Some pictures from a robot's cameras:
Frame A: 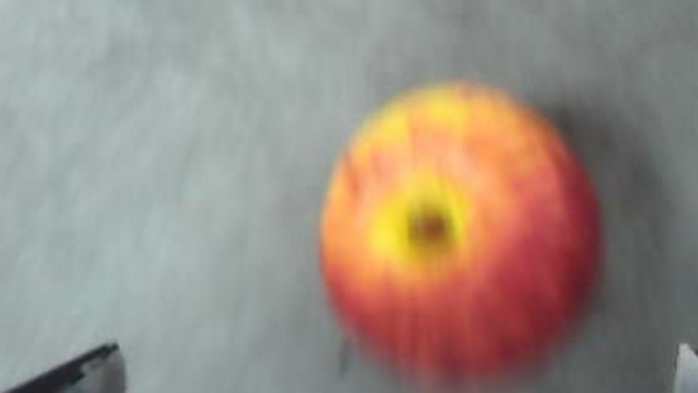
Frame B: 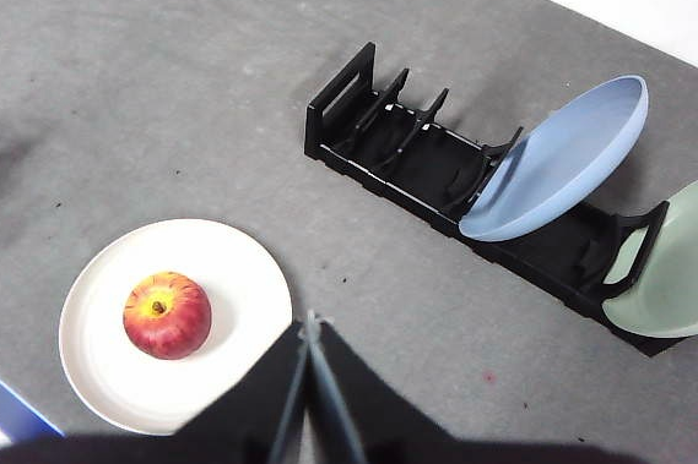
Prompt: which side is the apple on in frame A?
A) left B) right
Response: B

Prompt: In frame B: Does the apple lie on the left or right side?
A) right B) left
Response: B

